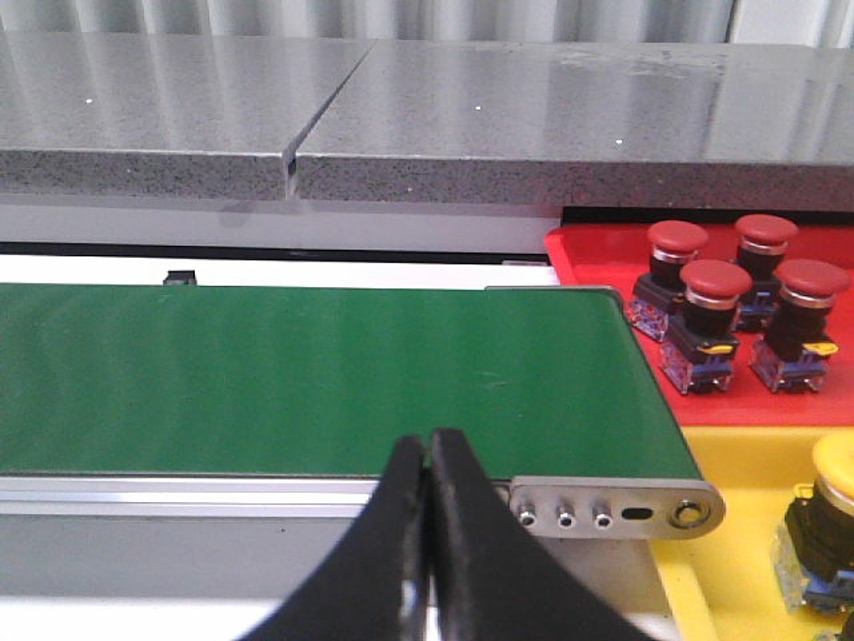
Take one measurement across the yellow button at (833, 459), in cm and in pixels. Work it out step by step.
Real size ≈ 2.3 cm
Opposite edges: (833, 433), (833, 488)
Size in pixels = 488 - 433 = 55 px
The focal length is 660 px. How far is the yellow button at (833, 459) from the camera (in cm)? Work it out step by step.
Distance = focal length * real size / size in pixels = 660 * 2.3 / 55 = 27.6 cm
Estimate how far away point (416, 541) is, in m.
0.080
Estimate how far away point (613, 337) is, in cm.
34.0
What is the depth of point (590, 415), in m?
0.286
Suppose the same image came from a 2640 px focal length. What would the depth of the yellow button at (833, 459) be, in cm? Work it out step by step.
Distance = focal length * real size / size in pixels = 2640 * 2.3 / 55 = 110.4 cm
